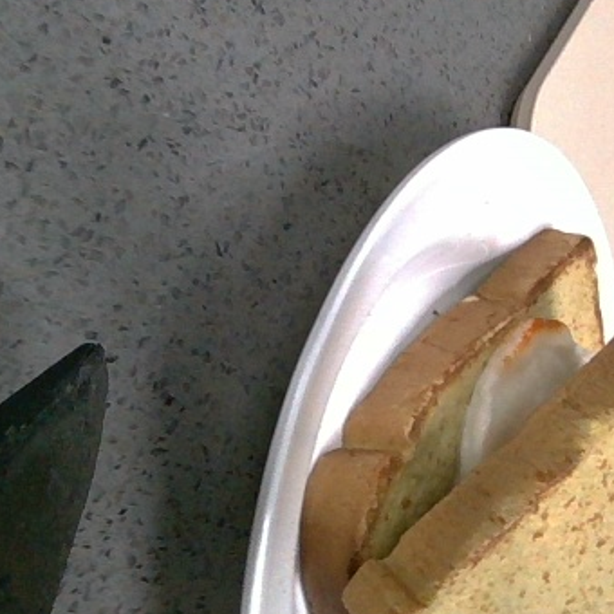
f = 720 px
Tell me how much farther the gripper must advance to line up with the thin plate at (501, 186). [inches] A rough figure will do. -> approx. 5 inches
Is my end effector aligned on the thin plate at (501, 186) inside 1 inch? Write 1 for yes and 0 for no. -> 0
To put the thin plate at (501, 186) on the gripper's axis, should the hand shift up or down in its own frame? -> down
